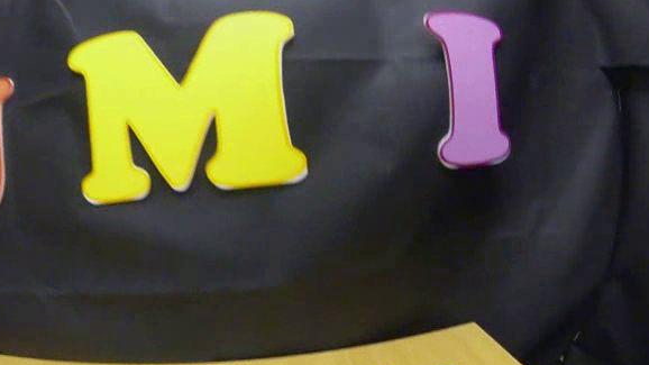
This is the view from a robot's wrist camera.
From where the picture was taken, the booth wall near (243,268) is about 49.3 cm away.
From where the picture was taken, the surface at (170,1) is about 43.9 cm away.
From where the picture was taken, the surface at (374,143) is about 51.0 cm away.
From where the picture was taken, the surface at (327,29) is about 48.8 cm away.
